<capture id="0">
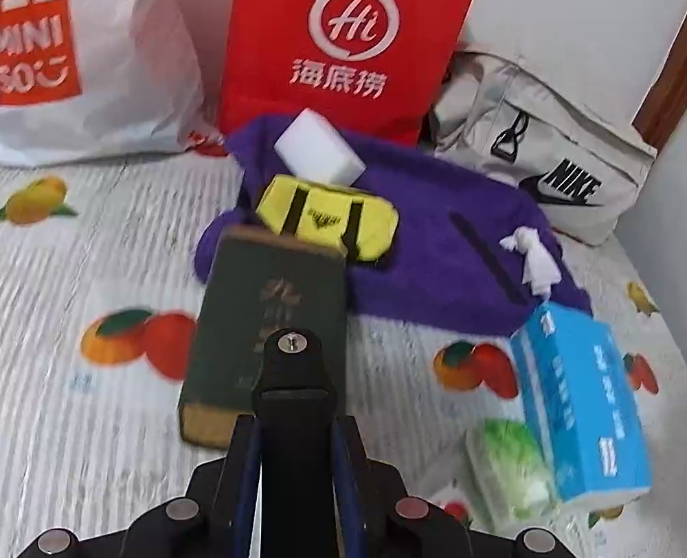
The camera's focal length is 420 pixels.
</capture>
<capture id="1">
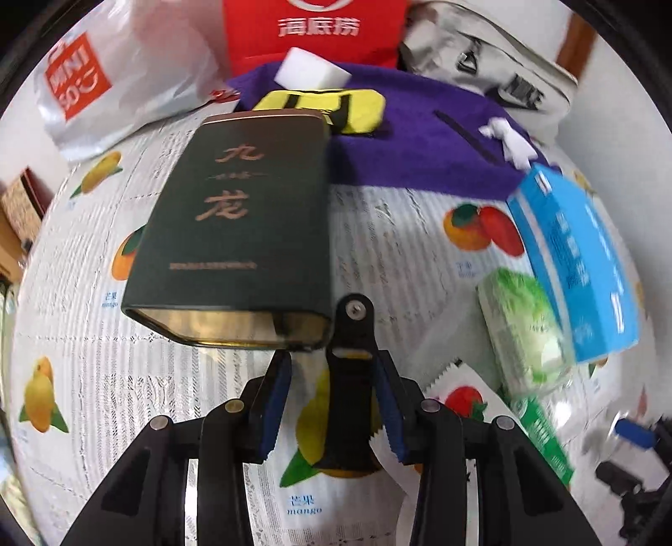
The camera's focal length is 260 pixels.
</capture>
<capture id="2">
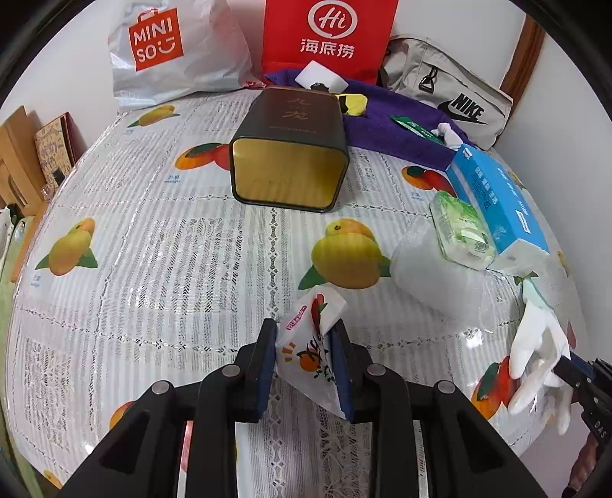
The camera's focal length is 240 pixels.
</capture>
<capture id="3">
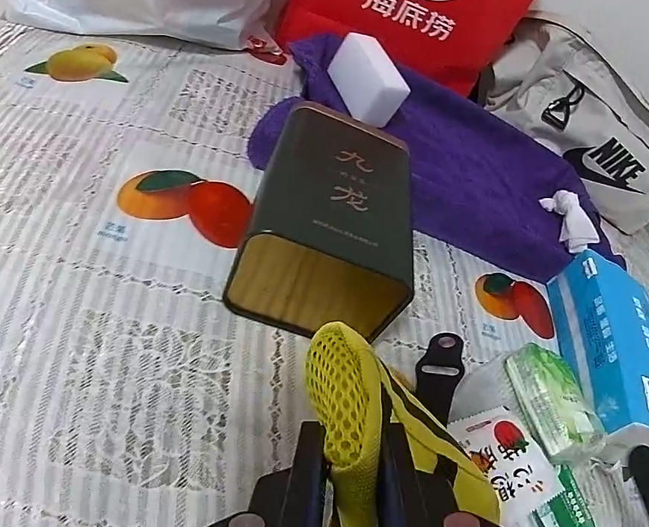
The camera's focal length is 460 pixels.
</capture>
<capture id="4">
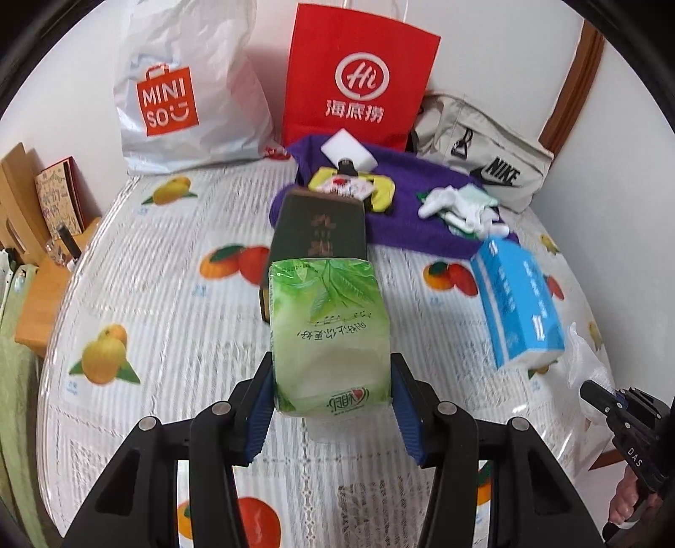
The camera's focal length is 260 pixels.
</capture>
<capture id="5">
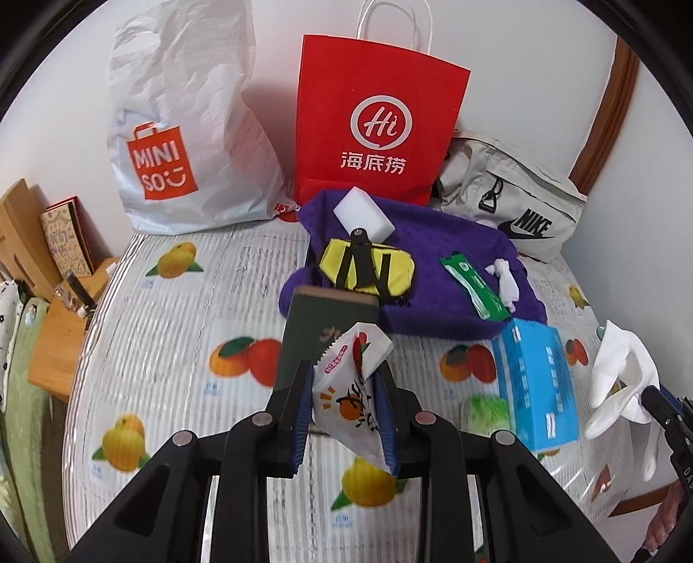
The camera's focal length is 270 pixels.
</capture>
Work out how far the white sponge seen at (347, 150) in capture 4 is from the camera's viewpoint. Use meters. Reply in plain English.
The image puts the white sponge seen at (347, 150) in capture 4 at a depth of 0.340 m.
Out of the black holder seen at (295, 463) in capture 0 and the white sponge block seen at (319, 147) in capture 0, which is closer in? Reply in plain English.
In the comparison between the black holder seen at (295, 463) in capture 0 and the white sponge block seen at (319, 147) in capture 0, the closer to the camera is the black holder.
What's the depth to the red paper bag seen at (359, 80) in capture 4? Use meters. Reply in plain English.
The estimated depth of the red paper bag seen at (359, 80) in capture 4 from the camera is 0.301 m.
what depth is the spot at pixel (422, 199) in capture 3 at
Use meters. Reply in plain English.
The spot at pixel (422, 199) in capture 3 lies at roughly 0.317 m from the camera.
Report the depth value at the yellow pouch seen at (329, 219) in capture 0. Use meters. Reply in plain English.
The yellow pouch seen at (329, 219) in capture 0 is at a depth of 0.340 m.
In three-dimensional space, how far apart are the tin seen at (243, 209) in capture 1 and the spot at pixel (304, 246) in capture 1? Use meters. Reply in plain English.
The 3D distance between the tin seen at (243, 209) in capture 1 and the spot at pixel (304, 246) in capture 1 comes to 0.027 m.
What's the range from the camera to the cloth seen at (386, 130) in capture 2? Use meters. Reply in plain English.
The cloth seen at (386, 130) in capture 2 sits 0.227 m from the camera.
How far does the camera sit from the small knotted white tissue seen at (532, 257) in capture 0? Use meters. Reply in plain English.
Along the camera's viewing axis, the small knotted white tissue seen at (532, 257) in capture 0 is 0.406 m out.
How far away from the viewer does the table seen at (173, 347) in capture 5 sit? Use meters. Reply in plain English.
The camera sees the table seen at (173, 347) in capture 5 at a depth of 0.245 m.
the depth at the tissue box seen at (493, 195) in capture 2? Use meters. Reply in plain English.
The tissue box seen at (493, 195) in capture 2 sits 0.175 m from the camera.
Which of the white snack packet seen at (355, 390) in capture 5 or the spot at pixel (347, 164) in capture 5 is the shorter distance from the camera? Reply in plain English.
Looking at the white snack packet seen at (355, 390) in capture 5 and the spot at pixel (347, 164) in capture 5, what sits nearer the lens is the white snack packet seen at (355, 390) in capture 5.
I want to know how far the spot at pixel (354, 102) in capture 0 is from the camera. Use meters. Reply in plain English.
The distance from the camera to the spot at pixel (354, 102) in capture 0 is 0.423 m.
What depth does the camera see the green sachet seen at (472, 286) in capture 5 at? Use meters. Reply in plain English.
From where the picture was taken, the green sachet seen at (472, 286) in capture 5 is about 0.346 m away.
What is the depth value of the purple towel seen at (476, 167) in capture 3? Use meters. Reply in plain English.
The purple towel seen at (476, 167) in capture 3 is at a depth of 0.441 m.
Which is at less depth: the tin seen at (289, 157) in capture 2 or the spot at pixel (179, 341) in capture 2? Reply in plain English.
Depth-wise, of the tin seen at (289, 157) in capture 2 and the spot at pixel (179, 341) in capture 2, the nearer is the spot at pixel (179, 341) in capture 2.
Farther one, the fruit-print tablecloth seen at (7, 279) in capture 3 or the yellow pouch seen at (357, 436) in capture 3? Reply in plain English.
Measured from the camera, the farther of the fruit-print tablecloth seen at (7, 279) in capture 3 and the yellow pouch seen at (357, 436) in capture 3 is the fruit-print tablecloth.
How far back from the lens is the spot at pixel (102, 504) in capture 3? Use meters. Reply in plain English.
The distance from the camera to the spot at pixel (102, 504) in capture 3 is 0.147 m.
